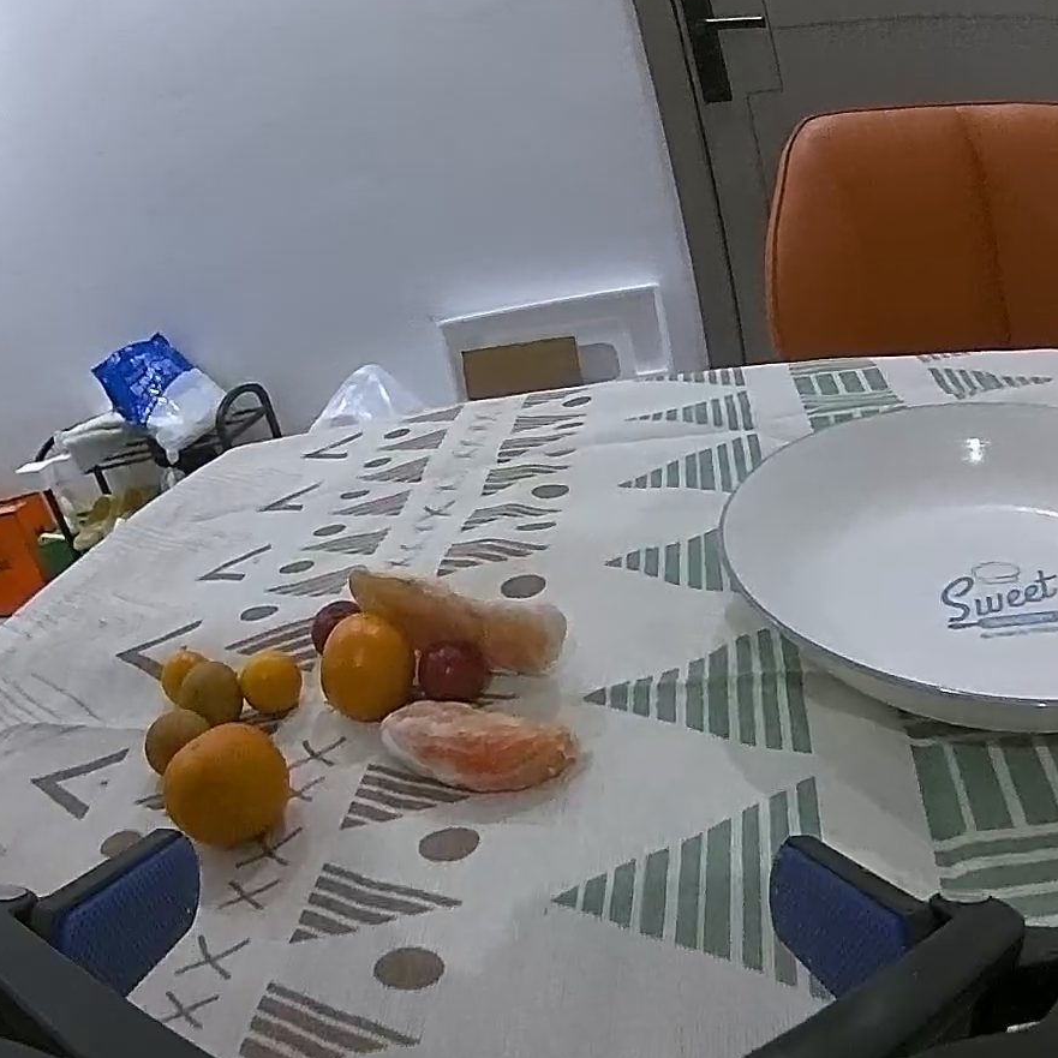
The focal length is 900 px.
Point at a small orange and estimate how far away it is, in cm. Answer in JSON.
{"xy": [370, 658], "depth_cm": 31.6}
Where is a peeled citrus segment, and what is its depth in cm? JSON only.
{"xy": [477, 751], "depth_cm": 27.2}
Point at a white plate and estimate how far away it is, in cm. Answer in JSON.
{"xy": [997, 566], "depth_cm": 29.8}
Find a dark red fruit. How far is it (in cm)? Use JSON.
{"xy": [450, 669], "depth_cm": 31.4}
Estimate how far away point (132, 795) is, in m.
0.326
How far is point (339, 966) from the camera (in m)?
0.232
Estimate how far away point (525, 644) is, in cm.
30.6
